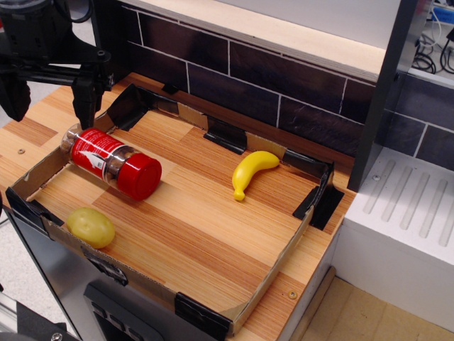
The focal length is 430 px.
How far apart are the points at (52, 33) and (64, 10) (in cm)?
2.7
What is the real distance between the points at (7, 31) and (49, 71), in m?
0.042
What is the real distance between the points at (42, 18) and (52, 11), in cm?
1.7
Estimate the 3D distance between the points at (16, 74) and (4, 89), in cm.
1.4
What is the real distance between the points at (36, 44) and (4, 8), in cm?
3.3
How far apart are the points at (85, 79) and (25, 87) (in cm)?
7.3
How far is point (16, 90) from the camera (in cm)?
33.3
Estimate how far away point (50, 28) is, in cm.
28.5
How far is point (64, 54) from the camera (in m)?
0.301
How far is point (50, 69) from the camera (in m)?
0.316
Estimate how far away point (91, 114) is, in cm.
33.0
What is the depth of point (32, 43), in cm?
28.4
